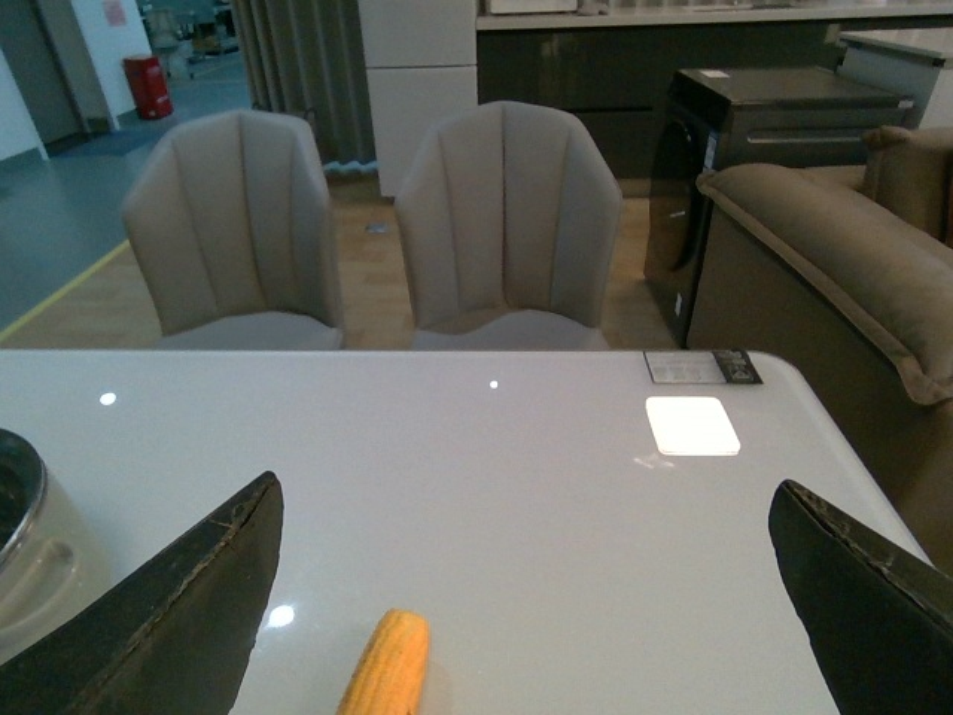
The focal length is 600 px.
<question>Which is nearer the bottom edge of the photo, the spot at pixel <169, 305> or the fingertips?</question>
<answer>The fingertips are closer to the bottom edge than the spot at pixel <169, 305>.</answer>
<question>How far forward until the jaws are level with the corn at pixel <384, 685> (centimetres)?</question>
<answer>That'd be 14.1 cm.</answer>
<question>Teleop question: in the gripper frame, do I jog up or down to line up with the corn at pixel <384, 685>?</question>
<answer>In the gripper's frame, the vertical direction toward the corn at pixel <384, 685> is down.</answer>
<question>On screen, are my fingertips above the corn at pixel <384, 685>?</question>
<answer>Yes.</answer>
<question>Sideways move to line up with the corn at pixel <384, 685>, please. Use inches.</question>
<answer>2.6 in left to line up with the corn at pixel <384, 685>.</answer>
